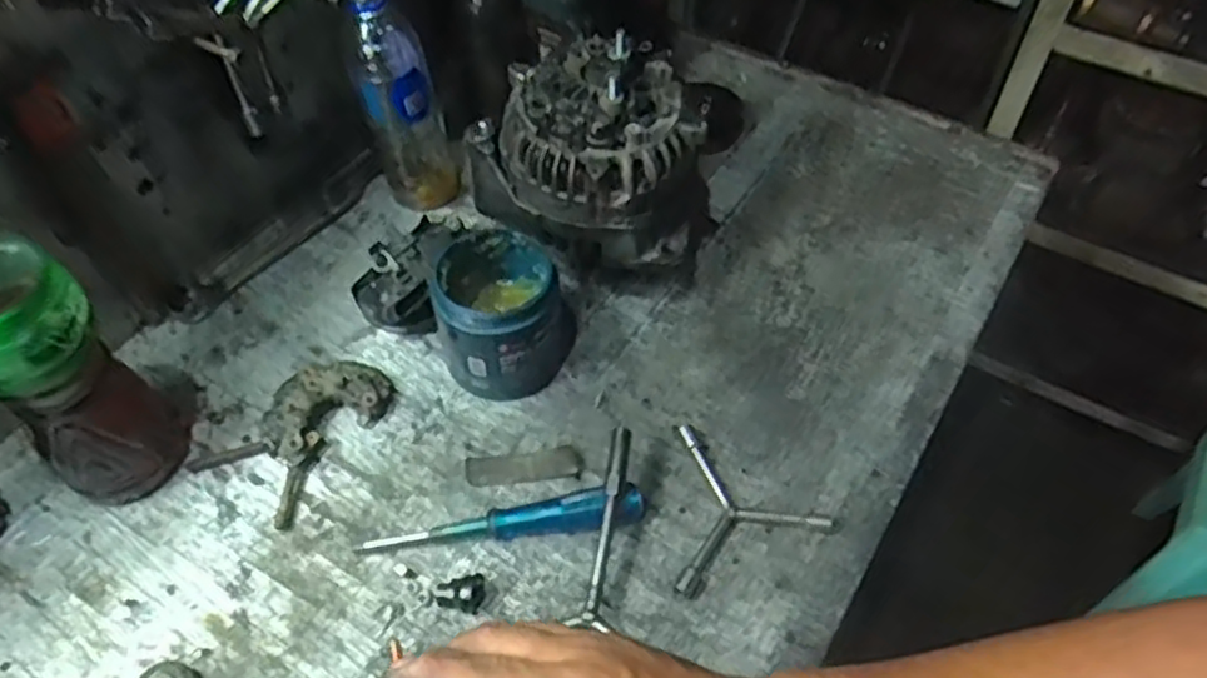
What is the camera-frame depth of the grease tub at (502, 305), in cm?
66.0
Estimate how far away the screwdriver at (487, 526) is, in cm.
59.7
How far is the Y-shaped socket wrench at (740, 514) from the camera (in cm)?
61.2
